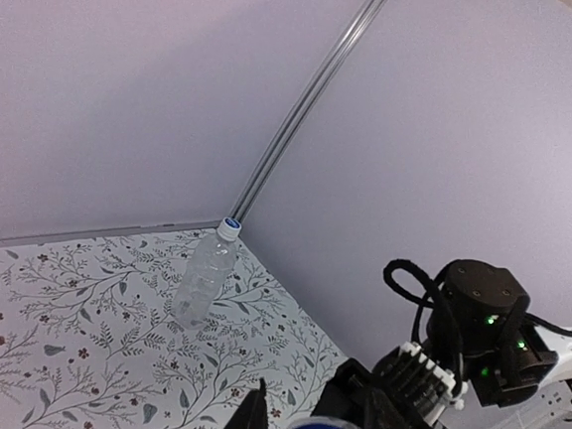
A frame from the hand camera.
[request] Which gripper side, right or left, should face away from the whitish-blue cap seen at (229, 227) for a sideways push, as the camera sees it?
[reply] right
[request] Reading the camera's view from left to right, is the gripper reached after the plain bottle seen at (202, 284)?
[reply] yes
